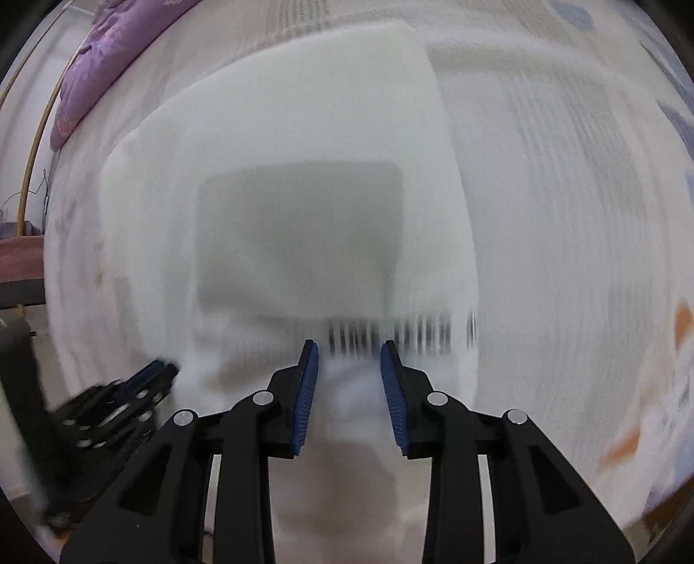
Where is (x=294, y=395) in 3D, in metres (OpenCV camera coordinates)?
(-0.020, 0.041, 0.090)

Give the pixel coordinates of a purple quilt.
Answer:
[109, 48]

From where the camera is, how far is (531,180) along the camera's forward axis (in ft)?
0.374

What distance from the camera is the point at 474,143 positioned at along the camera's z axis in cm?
12.5

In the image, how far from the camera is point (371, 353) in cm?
14.6

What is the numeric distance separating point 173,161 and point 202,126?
0.042 m

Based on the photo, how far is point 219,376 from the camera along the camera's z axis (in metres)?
0.174

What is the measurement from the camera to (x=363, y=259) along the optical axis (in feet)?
0.473

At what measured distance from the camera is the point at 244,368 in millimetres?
167

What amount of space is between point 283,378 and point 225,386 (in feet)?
0.334

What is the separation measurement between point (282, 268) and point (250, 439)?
107mm

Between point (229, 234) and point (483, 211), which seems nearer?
point (483, 211)

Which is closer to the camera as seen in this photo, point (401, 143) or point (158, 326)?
point (401, 143)

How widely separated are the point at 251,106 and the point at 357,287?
0.153 m

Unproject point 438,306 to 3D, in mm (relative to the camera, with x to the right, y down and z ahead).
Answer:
(47, 13, 135)

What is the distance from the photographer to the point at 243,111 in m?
0.158

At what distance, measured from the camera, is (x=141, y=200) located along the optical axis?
196 millimetres

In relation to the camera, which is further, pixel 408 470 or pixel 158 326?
pixel 158 326
